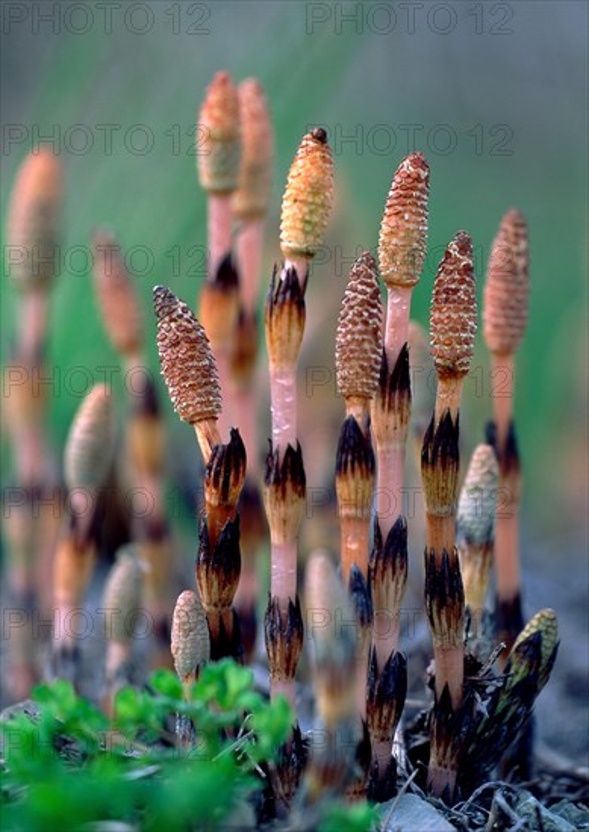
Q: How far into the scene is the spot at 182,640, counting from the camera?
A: 40.4 cm
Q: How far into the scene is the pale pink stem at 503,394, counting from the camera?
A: 48.0 cm
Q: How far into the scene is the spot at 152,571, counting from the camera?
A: 56.2 cm
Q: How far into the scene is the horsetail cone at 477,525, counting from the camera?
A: 45.8 cm
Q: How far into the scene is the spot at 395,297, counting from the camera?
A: 41.4 cm
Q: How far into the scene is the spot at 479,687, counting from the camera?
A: 43.0 cm
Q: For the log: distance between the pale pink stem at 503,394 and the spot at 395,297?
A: 7.5 cm
